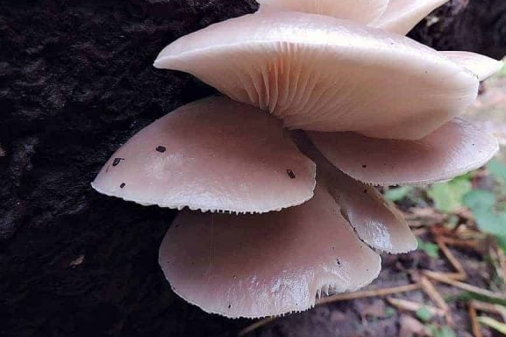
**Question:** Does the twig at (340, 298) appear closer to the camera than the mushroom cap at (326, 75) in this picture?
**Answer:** No

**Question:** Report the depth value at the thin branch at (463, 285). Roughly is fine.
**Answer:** Roughly 42 centimeters

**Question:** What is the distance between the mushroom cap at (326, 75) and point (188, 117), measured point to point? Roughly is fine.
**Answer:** Roughly 6 centimeters

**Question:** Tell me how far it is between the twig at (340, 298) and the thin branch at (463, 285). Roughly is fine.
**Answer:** Roughly 11 centimeters

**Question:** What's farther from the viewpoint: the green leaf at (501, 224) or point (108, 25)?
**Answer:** The green leaf at (501, 224)

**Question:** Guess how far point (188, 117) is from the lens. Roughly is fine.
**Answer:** Roughly 21 centimeters

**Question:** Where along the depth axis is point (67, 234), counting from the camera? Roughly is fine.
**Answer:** Roughly 21 centimeters

